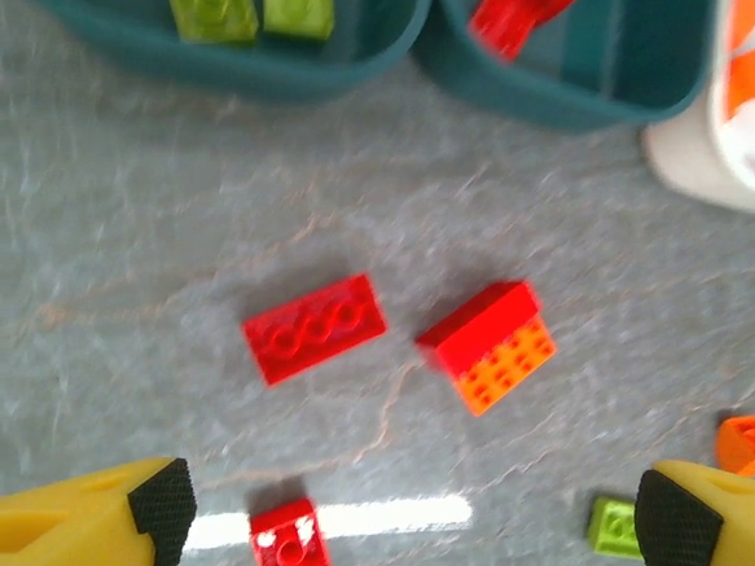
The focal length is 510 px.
Input: If the screen darkens row by row starting at the bottom, which of the green brick at pixel 611,532 or the lime green lego at pixel 211,12 goes dark first?
Output: the green brick
Input: In the camera's view, which direction should the gripper travel to get farther from the green brick at pixel 611,532, right or left?
Output: left
Input: Suppose the left side of the image were blacked out. Would the lime green lego at pixel 211,12 be hidden?
Output: yes
Input: Which side of the image is free of the lime green lego at pixel 211,12, right or left?
Output: right
